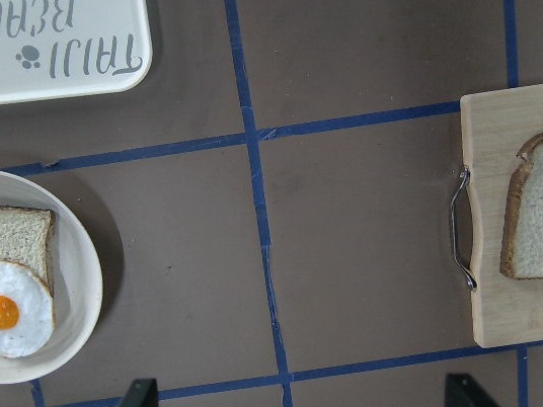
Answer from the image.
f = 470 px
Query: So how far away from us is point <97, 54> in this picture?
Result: 40.4 cm
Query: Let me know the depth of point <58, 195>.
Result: 42.5 cm
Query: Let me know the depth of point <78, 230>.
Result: 41.1 cm
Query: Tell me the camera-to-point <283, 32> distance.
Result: 40.9 cm
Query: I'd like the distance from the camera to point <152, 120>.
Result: 41.7 cm
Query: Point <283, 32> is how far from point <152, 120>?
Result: 13.7 cm
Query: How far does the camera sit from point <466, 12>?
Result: 41.1 cm
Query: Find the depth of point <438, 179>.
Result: 43.5 cm
